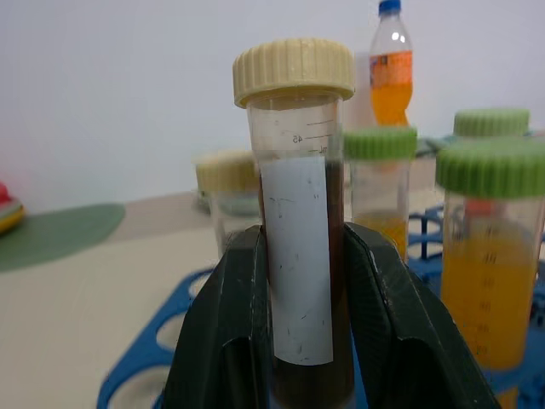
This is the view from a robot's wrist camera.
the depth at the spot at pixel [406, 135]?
15.2 cm
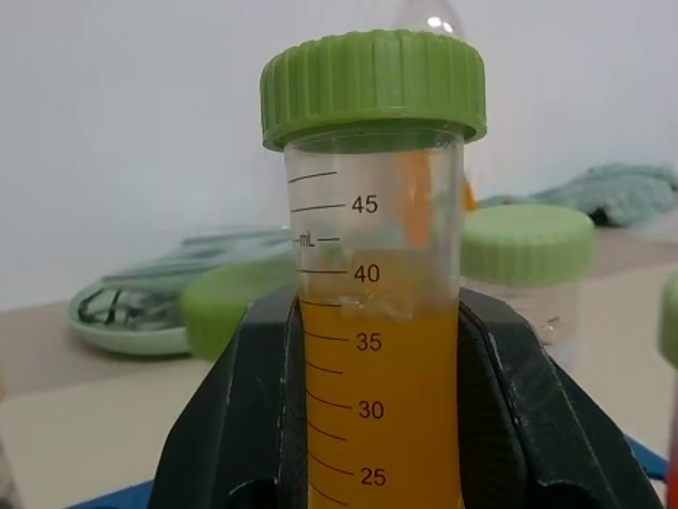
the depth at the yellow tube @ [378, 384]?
8.3 cm
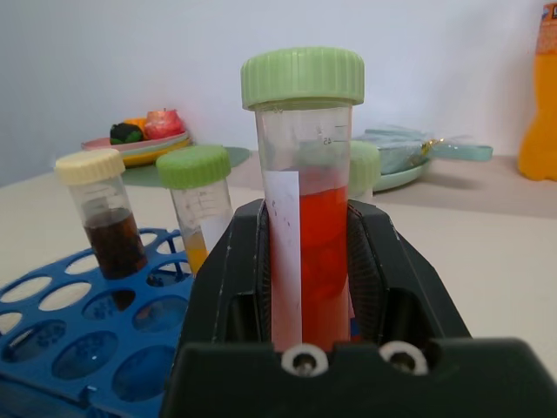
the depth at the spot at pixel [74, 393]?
12.7 cm
